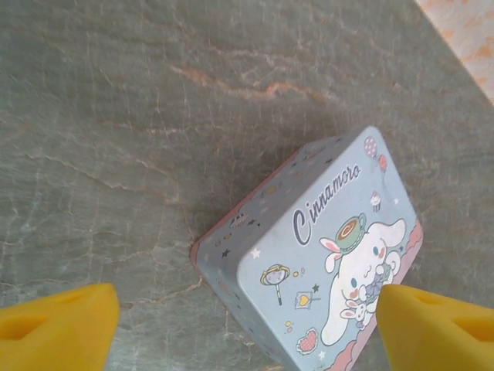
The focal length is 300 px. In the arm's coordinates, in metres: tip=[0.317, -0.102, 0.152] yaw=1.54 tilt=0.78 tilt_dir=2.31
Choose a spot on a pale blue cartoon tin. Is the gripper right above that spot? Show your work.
Pale blue cartoon tin: pixel (299, 262)
Going straight down, the gripper lands at: (130, 248)
Offset right in the image ≈ 0.086 m
Offset up in the image ≈ -0.008 m
Image right, in the arm's axes = (cos(yaw), sin(yaw)) = (cos(1.54), sin(1.54)) = (0.031, 1.000)
Image up, in the arm's axes = (-sin(yaw), cos(yaw)) = (-1.000, 0.031)
Move = offset right × image right + offset up × image up = 0.086 × (0.031, 1.000) + (-0.008) × (-1.000, 0.031) = (0.011, 0.086) m
Goal = tip + move = (0.317, -0.102) + (0.011, 0.086) = (0.328, -0.016) m
Distance to move = √(0.011² + 0.086²) = 0.087 m
Lined up (within 0.02 m)? 0.087 ≥ 0.02, so no
